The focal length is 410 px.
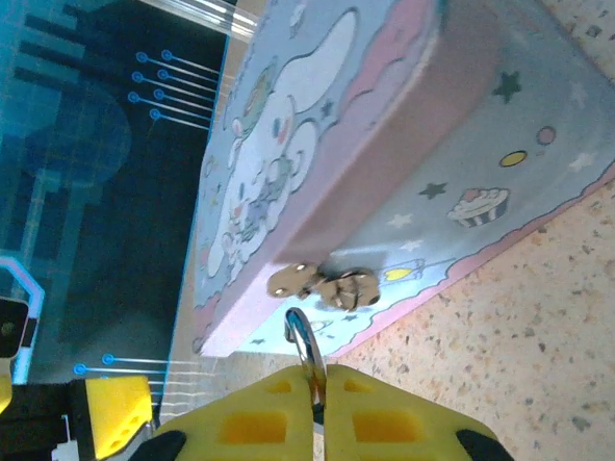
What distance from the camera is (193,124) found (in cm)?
75.7

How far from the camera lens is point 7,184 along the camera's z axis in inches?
24.92

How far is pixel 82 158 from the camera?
2.222 ft

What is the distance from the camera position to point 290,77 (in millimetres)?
133

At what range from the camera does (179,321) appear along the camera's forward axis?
0.636 m

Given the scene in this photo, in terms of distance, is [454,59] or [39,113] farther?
[39,113]

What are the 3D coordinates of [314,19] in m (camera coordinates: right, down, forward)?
(0.002, -0.064, 0.123)

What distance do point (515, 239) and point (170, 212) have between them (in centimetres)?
68.2

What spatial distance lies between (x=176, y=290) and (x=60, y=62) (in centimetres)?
42.3

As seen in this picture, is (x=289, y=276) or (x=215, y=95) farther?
(x=215, y=95)

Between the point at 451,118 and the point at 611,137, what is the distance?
0.049m

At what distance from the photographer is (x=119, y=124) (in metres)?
0.703

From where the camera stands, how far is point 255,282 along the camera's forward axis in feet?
0.427

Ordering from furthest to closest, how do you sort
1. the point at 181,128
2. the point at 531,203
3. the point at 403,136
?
the point at 181,128, the point at 531,203, the point at 403,136

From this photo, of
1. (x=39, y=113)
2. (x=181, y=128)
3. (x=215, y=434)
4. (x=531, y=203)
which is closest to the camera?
(x=215, y=434)

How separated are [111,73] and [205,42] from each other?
0.181 m

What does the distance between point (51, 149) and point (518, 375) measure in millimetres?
740

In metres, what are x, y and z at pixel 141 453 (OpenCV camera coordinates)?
(-0.024, 0.033, 0.059)

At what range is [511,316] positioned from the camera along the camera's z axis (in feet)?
0.422

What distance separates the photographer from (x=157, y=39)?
28.89 inches

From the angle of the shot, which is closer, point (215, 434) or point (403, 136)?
point (215, 434)

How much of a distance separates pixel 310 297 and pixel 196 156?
0.669 m

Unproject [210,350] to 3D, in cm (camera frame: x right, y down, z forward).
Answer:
(-4.1, 5.1, 17.3)
